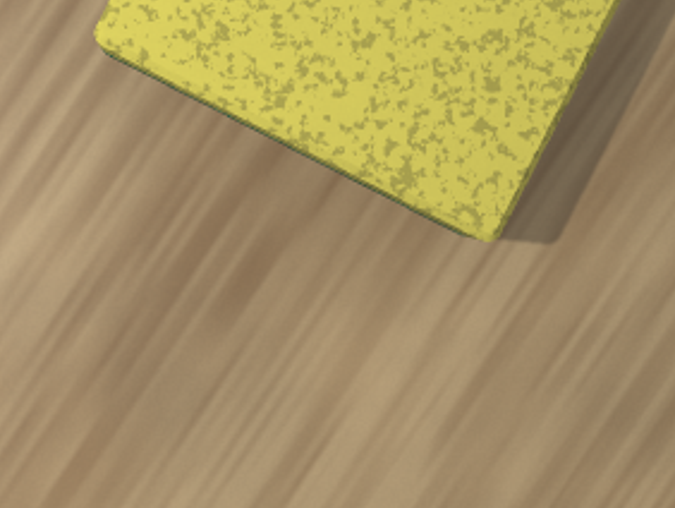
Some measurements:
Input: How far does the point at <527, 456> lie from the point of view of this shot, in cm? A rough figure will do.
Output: Maybe 32 centimeters.
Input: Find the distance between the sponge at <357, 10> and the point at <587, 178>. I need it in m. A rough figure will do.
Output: My estimate is 0.08 meters.
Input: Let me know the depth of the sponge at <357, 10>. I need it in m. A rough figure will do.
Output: That's 0.28 meters.
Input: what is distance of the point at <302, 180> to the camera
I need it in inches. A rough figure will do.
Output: I'd say 12 inches.
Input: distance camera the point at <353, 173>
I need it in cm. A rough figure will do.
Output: It's about 28 centimeters away.
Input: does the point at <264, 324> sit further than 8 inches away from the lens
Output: yes
